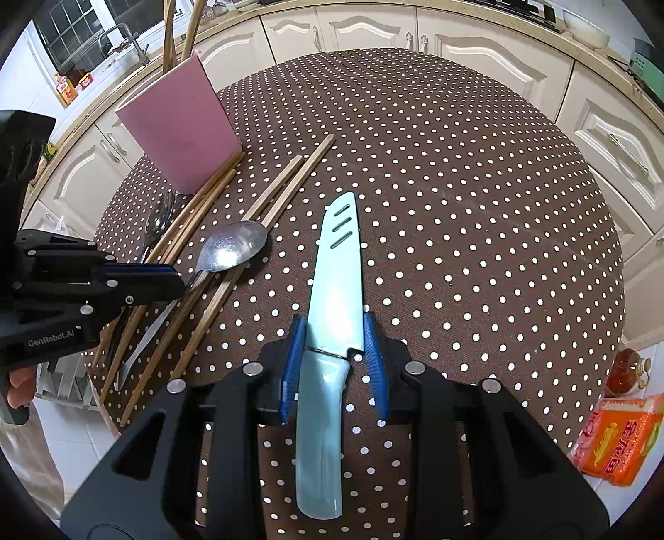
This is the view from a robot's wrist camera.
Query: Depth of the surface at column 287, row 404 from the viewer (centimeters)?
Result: Its depth is about 6.7 cm.
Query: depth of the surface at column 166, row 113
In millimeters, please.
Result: I'd estimate 134 mm.
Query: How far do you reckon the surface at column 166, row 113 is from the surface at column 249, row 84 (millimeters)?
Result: Roughly 229 mm.
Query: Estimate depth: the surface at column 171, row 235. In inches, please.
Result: It's about 6.7 in away.
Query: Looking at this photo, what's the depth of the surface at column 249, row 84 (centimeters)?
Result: Somewhere near 30.4 cm.
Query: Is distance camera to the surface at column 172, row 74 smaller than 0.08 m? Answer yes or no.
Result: No.
